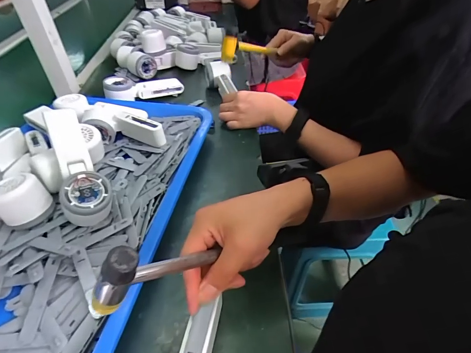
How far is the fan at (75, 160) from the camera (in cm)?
39.6
